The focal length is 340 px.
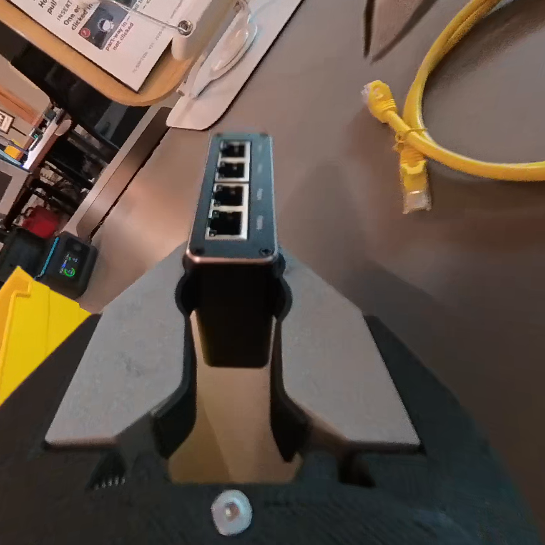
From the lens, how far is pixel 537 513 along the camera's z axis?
109 millimetres

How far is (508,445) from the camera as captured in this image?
120 millimetres

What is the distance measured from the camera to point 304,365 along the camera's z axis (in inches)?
3.13

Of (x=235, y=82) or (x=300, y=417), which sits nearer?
(x=300, y=417)

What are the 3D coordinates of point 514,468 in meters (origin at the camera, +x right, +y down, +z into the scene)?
(0.076, 0.063, 0.116)

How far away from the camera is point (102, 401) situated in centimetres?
6.6

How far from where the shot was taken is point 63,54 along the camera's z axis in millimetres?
270

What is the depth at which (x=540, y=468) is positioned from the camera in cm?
11.3

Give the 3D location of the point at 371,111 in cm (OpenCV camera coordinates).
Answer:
(6.3, -10.7, 23.4)

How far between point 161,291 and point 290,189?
0.557 feet

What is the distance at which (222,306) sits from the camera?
4.27 inches

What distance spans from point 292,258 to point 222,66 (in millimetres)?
403

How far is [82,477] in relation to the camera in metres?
0.05

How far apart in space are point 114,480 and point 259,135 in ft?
0.44

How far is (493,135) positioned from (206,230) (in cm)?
15.4

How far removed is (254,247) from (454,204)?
11.8cm

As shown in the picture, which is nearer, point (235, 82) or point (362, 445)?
point (362, 445)

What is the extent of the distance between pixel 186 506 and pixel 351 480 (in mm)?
33

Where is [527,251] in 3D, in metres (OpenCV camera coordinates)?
(0.098, -0.008, 0.144)

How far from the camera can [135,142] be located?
0.56m
